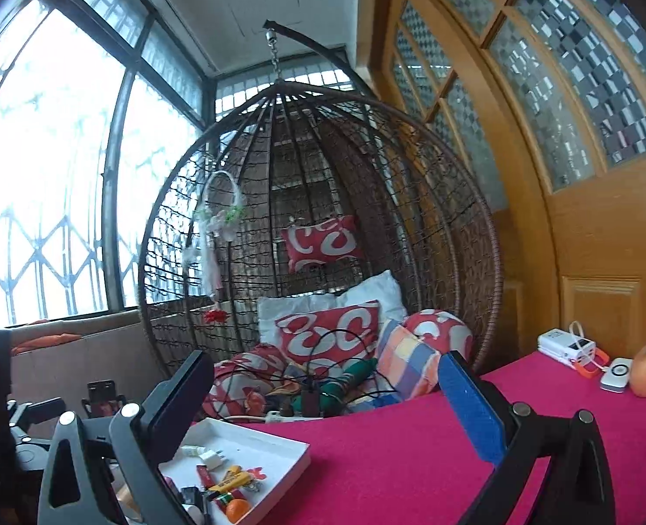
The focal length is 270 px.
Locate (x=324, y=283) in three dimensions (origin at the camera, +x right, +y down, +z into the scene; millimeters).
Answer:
(8, 90, 1168)

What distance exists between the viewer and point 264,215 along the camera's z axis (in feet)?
3.560

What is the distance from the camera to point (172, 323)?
2.280 feet

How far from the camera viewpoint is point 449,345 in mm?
489

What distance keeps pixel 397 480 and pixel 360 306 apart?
724 mm

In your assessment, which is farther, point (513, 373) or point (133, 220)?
point (133, 220)

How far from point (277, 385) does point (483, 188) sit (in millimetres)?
850

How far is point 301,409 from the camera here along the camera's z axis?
1.659 ft

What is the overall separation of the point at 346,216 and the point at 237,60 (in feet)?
5.654

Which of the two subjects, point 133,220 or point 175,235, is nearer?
point 175,235

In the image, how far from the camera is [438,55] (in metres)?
0.689

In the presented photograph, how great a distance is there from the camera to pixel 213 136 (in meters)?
0.700

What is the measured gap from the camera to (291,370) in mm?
795

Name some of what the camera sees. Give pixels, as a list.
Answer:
- wicker hanging chair (371, 171)

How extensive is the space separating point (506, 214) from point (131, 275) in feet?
4.363

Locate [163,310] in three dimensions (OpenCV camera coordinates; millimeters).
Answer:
(-467, 134, 675)

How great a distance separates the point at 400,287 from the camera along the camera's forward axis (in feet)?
3.303

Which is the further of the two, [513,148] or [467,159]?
[467,159]
